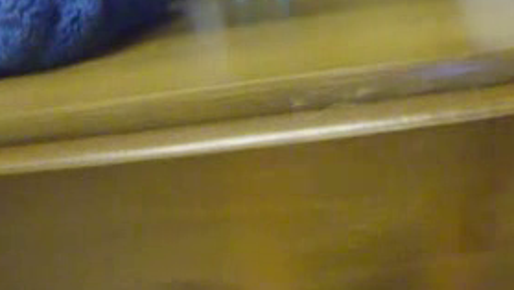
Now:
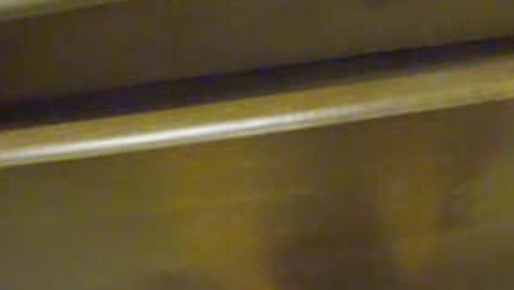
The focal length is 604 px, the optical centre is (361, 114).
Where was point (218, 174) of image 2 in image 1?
moved
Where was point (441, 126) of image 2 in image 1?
moved
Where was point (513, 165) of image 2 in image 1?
moved
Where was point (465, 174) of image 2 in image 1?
moved
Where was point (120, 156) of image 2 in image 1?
moved
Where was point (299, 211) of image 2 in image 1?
moved
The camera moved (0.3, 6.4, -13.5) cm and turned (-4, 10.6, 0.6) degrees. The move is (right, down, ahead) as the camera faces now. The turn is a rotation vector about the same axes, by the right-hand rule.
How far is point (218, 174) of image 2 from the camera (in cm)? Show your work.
In image 1: it moved, so can't triangulate
Estimated depth ~ 12.4 cm
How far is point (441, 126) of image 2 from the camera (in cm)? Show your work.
In image 1: it moved, so can't triangulate
Estimated depth ~ 12.8 cm
